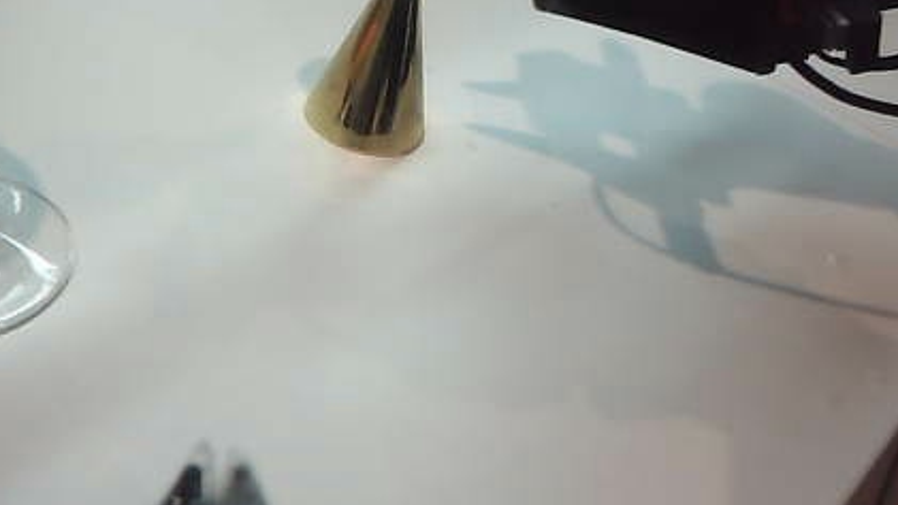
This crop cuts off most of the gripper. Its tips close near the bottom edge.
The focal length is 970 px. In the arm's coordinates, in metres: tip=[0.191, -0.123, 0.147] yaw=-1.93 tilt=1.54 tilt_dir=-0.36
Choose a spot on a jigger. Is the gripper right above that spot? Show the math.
Jigger: at (363, 107)
Spot straight below the gripper: below the image
Offset right in the image ≈ 0.043 m
Offset up in the image ≈ 0.268 m
Image right, in the arm's axes = (cos(yaw), sin(yaw)) = (cos(-1.93), sin(-1.93)) = (-0.352, -0.936)
Image up, in the arm's axes = (-sin(yaw), cos(yaw)) = (0.936, -0.352)
Move = offset right × image right + offset up × image up = 0.043 × (-0.352, -0.936) + 0.268 × (0.936, -0.352) = (0.236, -0.135) m
Target = tip + move = (0.191, -0.123) + (0.236, -0.135) = (0.427, -0.258) m
Distance to move = √(0.236² + (-0.135)²) = 0.272 m
Lined up (within 0.02 m)? 0.272 ≥ 0.02, so no
